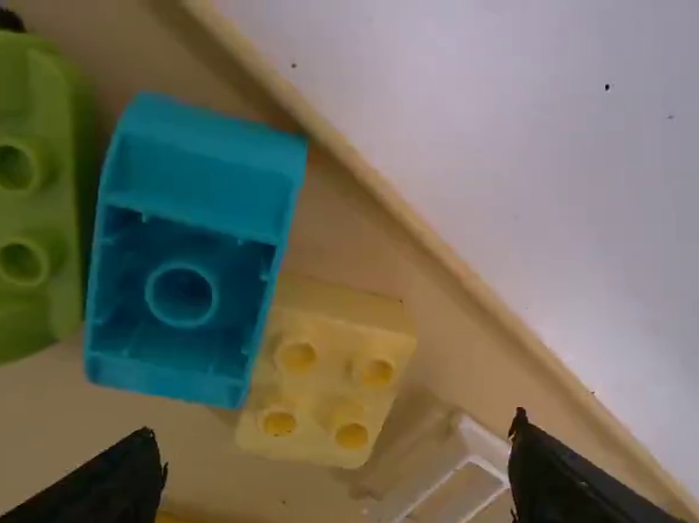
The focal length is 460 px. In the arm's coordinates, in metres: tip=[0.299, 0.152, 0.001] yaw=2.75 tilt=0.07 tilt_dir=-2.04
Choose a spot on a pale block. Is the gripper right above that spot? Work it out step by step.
Pale block: at (330, 373)
Going straight down, the gripper lands at: (336, 431)
Gap right in the image ≈ -0.002 m
Gap up in the image ≈ 0.014 m
Image right, in the arm's axes = (cos(yaw), sin(yaw)) = (cos(2.75), sin(2.75)) = (-0.924, 0.382)
Image up, in the arm's axes = (-sin(yaw), cos(yaw)) = (-0.382, -0.924)
Move = gap right · image right + gap up · image up = -0.002 · (-0.924, 0.382) + 0.014 · (-0.382, -0.924) = (-0.004, -0.014) m
Goal = tip + move = (0.299, 0.152) + (-0.004, -0.014) = (0.295, 0.138) m
Length of the move = √((-0.004)² + (-0.014)²) = 0.015 m
Lined up (within 0.02 m)? 0.015 < 0.02, so yes
